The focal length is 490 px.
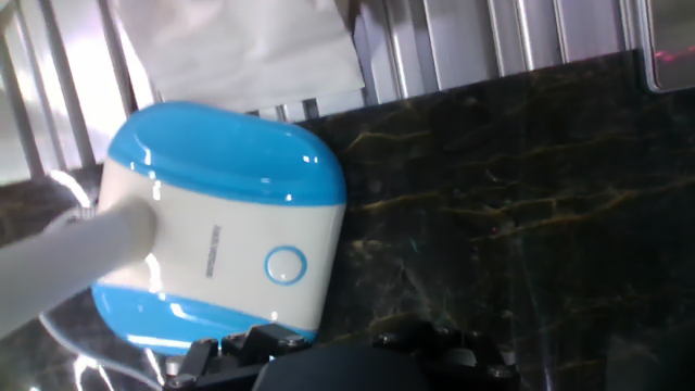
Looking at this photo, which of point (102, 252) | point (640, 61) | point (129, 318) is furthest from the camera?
point (129, 318)

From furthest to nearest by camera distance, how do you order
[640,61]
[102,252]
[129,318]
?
[129,318] → [640,61] → [102,252]

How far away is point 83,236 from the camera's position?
25.4 centimetres

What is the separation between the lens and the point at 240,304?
31.3 centimetres

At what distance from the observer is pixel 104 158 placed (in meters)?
0.34

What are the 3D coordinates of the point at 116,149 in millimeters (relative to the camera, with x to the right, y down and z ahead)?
(-147, -26, 310)

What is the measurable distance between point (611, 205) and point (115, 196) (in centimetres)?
31.4

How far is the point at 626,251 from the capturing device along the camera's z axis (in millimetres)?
319

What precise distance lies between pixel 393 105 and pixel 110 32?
0.19 metres

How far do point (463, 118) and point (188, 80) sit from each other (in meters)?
0.18

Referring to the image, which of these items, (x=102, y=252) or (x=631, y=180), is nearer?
(x=102, y=252)

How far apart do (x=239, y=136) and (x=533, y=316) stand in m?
0.23

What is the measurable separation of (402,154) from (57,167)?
0.24 meters

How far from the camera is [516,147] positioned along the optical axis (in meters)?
0.31

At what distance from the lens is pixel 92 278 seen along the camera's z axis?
0.26m

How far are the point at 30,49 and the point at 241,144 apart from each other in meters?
0.16

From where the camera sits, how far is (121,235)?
0.28 meters

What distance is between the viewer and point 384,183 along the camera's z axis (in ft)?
1.07

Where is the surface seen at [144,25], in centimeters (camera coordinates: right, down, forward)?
(-11.9, -9.6, 28.5)

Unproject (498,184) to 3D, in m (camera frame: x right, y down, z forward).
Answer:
(0.096, -0.005, 0.319)

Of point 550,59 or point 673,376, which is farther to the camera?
point 673,376

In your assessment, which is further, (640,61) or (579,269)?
(579,269)

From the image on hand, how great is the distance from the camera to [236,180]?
11.88 inches
